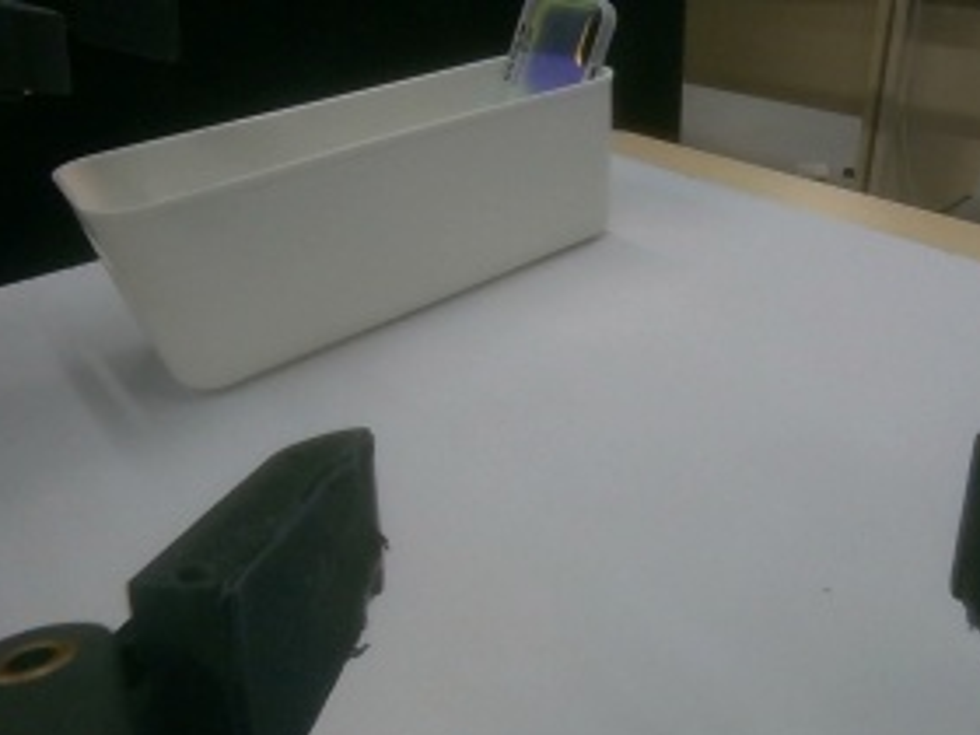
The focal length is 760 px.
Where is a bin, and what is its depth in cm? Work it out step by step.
Location: (365, 211)
Edge pixels: (118, 285), (610, 112)
Size in the image = √((610 − 118)² + (285 − 112)²) = 522 px
Actual size ≈ 25.8 cm
Distance from the camera = focal length × actual size ÷ size in the image = 760 × 25.8 ÷ 522 = 37.6 cm
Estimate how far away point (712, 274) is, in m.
0.426
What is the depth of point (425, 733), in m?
0.213
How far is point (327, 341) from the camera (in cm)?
37.2
